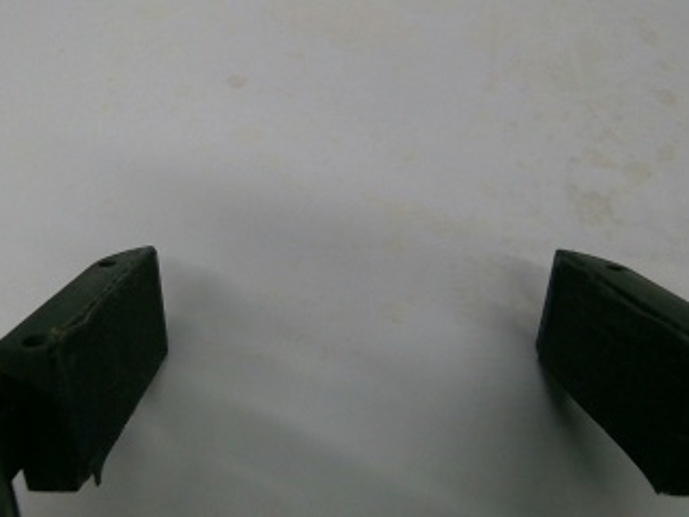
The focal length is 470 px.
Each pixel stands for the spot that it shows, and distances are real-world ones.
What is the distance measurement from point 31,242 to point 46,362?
0.256ft

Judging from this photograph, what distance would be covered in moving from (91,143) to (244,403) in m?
0.090

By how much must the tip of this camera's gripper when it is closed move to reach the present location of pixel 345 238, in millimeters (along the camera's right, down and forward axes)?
(-1, -12, 16)

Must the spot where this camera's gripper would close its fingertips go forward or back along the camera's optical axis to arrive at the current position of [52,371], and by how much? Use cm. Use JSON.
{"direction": "back", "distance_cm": 5.3}

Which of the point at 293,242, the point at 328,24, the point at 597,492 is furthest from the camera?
the point at 328,24

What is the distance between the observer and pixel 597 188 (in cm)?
13.9

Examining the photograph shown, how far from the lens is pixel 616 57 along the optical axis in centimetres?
15.8

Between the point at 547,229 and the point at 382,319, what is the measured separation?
0.054 meters

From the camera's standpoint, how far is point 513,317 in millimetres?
123

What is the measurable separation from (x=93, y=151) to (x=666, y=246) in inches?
6.48

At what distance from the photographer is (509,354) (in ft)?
0.391

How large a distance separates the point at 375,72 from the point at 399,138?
0.085 feet

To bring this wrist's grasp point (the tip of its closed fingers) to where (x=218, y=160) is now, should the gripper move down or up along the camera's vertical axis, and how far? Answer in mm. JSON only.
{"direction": "up", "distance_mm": 35}

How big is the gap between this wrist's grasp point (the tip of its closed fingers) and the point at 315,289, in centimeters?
1.3

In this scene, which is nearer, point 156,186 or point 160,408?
point 160,408

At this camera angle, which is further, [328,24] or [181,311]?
[328,24]

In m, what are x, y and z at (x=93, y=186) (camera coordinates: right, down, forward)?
(-0.072, -0.021, 0.129)

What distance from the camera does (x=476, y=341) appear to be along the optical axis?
4.70 inches

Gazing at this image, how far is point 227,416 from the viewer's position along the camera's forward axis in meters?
0.107

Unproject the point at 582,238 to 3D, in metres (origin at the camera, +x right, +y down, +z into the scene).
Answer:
(0.065, -0.006, 0.133)

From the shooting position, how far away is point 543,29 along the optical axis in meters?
0.161

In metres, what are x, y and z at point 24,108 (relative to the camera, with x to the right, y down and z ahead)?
(-0.099, -0.046, 0.137)

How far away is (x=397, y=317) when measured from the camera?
0.395 ft

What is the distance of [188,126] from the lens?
139 mm

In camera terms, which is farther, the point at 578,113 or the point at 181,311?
the point at 578,113

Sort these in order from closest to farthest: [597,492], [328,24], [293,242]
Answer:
[597,492] → [293,242] → [328,24]

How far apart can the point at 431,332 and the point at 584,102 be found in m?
0.091
